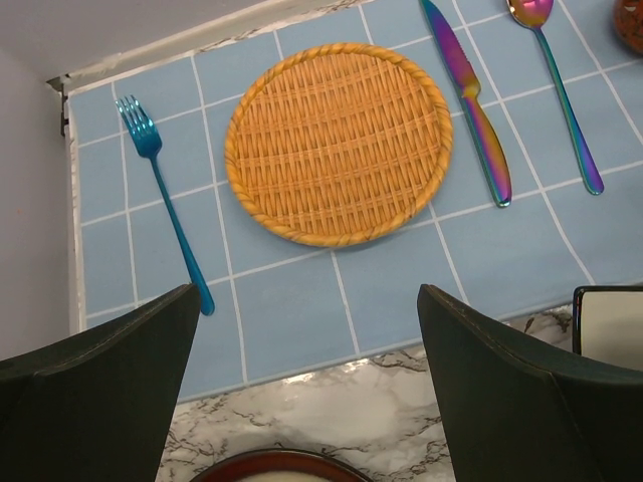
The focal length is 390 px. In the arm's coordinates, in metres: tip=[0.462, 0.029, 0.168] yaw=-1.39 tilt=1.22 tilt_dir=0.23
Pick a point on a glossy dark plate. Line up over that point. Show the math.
Glossy dark plate: pixel (257, 462)
Where the gripper would land: (347, 338)
Error right in the image ≈ -0.059 m
Error up in the image ≈ -0.079 m
Image right, in the arm's axes = (cos(yaw), sin(yaw)) = (cos(-1.39), sin(-1.39)) = (0.180, -0.984)
Image up, in the arm's axes = (-sin(yaw), cos(yaw)) = (0.984, 0.180)
Move = error right · image right + error up · image up = -0.059 · (0.180, -0.984) + (-0.079) · (0.984, 0.180) = (-0.088, 0.044) m
Goal = tip + move = (0.462, 0.029) + (-0.088, 0.044) = (0.374, 0.073) m
Distance to move = √((-0.088)² + 0.044²) = 0.098 m
Lined up before the move (within 0.02 m)? 0.098 ≥ 0.02, so no
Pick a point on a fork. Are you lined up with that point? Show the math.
Fork: pixel (144, 133)
Where the gripper would land: (347, 338)
Error right in the image ≈ -0.175 m
Error up in the image ≈ 0.180 m
Image right, in the arm's axes = (cos(yaw), sin(yaw)) = (cos(-1.39), sin(-1.39)) = (0.180, -0.984)
Image up, in the arm's axes = (-sin(yaw), cos(yaw)) = (0.984, 0.180)
Move = error right · image right + error up · image up = -0.175 · (0.180, -0.984) + 0.180 · (0.984, 0.180) = (0.146, 0.205) m
Goal = tip + move = (0.462, 0.029) + (0.146, 0.205) = (0.608, 0.234) m
Distance to move = √(0.146² + 0.205²) = 0.252 m
Lined up (within 0.02 m)? 0.252 ≥ 0.02, so no
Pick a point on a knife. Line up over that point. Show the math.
Knife: pixel (460, 70)
Where the gripper would land: (347, 338)
Error right in the image ≈ 0.102 m
Error up in the image ≈ 0.214 m
Image right, in the arm's axes = (cos(yaw), sin(yaw)) = (cos(-1.39), sin(-1.39)) = (0.180, -0.984)
Image up, in the arm's axes = (-sin(yaw), cos(yaw)) = (0.984, 0.180)
Move = error right · image right + error up · image up = 0.102 · (0.180, -0.984) + 0.214 · (0.984, 0.180) = (0.229, -0.062) m
Goal = tip + move = (0.462, 0.029) + (0.229, -0.062) = (0.691, -0.033) m
Distance to move = √(0.229² + (-0.062)²) = 0.237 m
Lined up before the move (within 0.02 m)? 0.237 ≥ 0.02, so no
